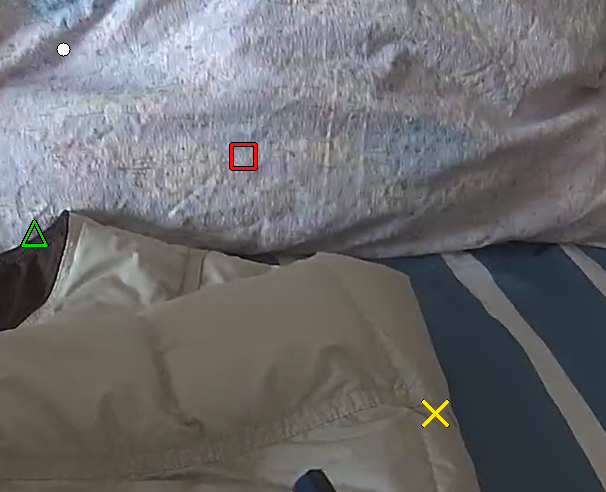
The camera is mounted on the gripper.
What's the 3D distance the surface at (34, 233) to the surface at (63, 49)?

132 mm

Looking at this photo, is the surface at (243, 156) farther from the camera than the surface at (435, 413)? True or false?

true

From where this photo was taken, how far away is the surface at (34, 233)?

340 mm

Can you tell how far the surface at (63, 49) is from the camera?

340 mm

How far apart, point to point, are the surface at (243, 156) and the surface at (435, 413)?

199 mm

